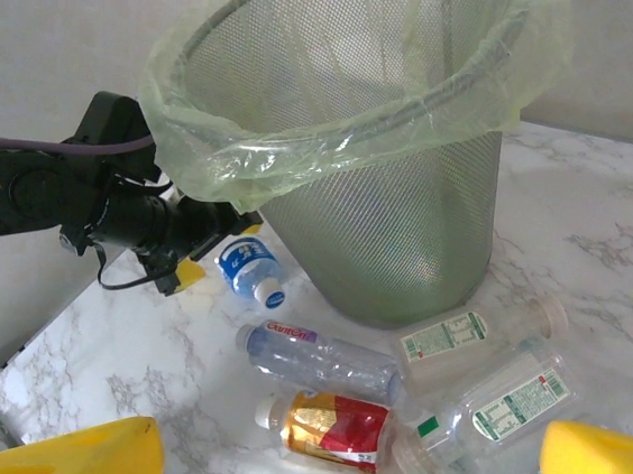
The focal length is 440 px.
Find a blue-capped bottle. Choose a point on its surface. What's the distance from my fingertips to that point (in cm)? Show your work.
Where the fingertips would meet: at (351, 442), depth ≈ 9.3 cm
Blue-capped bottle: at (248, 263), depth ≈ 50.8 cm
Ahead = object depth - fingertip depth = 50.8 - 9.3 = 41.5 cm
Right of the fingertips ≈ -11.6 cm
Down from the fingertips ≈ -4.6 cm
Total distance = √(ahead² + right² + down²) = √(41.5² + (-11.6)² + (-4.6)²) = 43.3 cm
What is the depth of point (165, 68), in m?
0.328
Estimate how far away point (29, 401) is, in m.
0.554
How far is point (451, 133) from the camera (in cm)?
25.8
